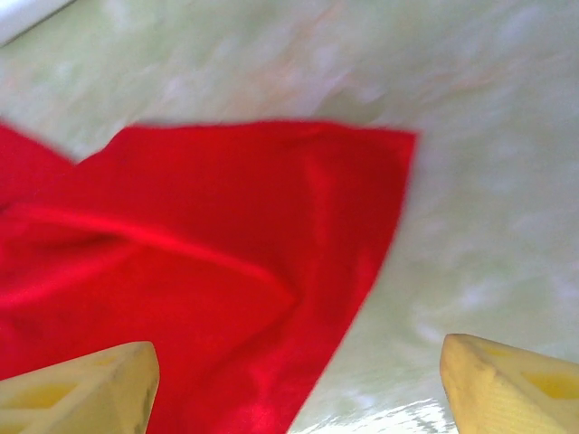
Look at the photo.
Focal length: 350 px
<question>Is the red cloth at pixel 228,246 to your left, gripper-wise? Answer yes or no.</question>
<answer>Yes</answer>
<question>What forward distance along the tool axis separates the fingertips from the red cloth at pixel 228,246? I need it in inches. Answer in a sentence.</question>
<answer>Looking down the gripper's axis, the fingertips are behind the red cloth at pixel 228,246 by 3.6in.</answer>
